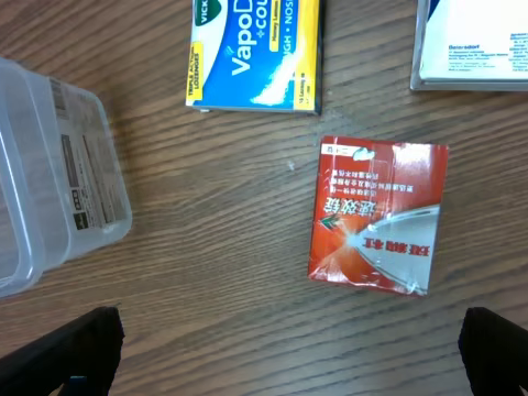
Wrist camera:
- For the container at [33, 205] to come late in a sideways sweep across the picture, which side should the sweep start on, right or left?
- right
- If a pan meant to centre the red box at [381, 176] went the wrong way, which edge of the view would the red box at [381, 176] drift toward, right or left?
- right
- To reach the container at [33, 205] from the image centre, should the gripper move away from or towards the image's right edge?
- away from
